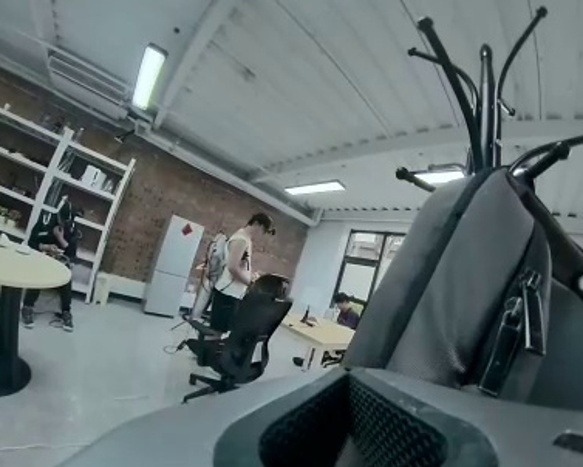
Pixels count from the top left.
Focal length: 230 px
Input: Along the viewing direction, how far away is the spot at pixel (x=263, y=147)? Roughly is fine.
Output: 135 in
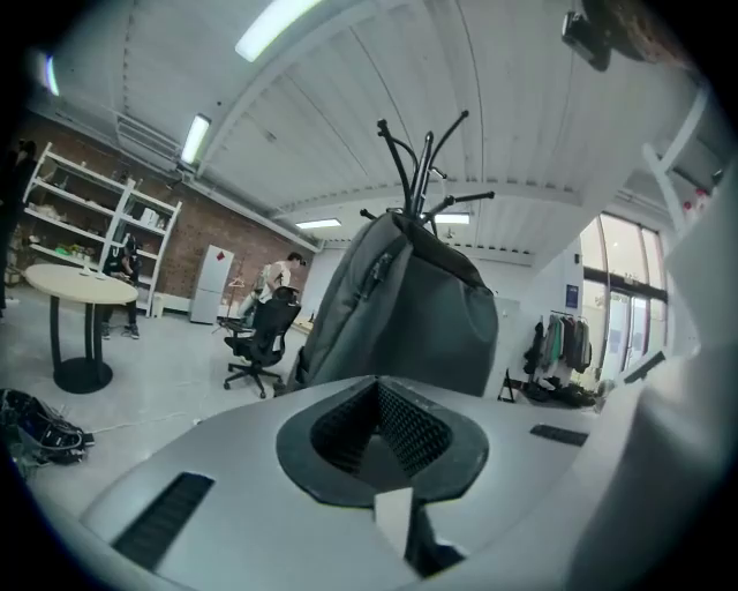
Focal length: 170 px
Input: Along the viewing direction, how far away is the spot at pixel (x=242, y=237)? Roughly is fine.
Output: 127 in
